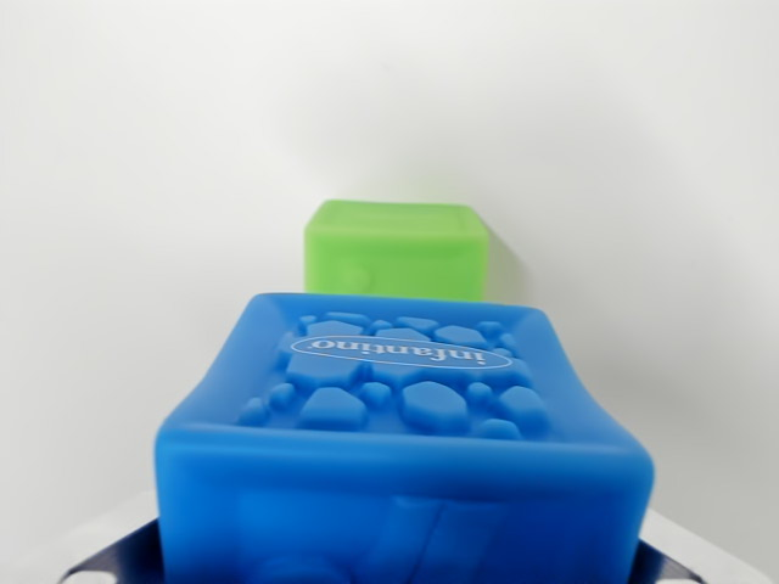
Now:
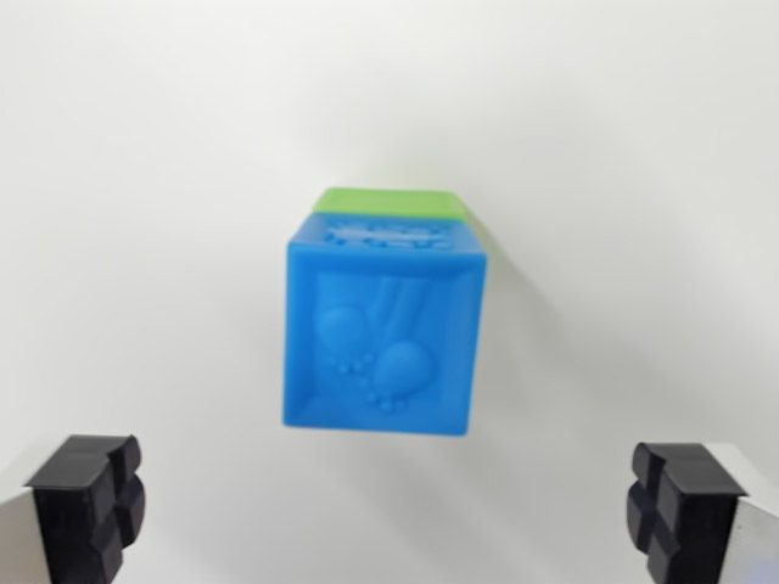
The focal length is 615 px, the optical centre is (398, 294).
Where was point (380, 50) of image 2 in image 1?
[385, 40]
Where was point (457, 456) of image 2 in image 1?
hidden
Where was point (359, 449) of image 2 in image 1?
hidden
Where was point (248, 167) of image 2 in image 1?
[232, 177]
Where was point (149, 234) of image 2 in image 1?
[118, 254]
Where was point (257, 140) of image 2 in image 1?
[242, 146]
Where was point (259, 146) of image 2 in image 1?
[245, 153]
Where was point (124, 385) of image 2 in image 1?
[93, 425]
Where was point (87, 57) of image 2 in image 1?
[43, 50]
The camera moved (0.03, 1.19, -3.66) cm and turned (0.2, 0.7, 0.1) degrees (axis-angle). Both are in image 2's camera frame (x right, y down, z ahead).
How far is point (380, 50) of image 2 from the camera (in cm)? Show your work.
In image 1: (385, 40)
Lens distortion: small
Corrected for the turn = (385, 40) rotated by (-0.2, -0.7, -0.1) degrees = (377, 42)
Parallax in y = 42 − 50 = -8 px, too small to triangulate
Estimated depth ≈ 24.5 cm
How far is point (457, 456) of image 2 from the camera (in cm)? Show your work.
In image 1: hidden, so can't triangulate
Estimated depth ≈ 29.6 cm
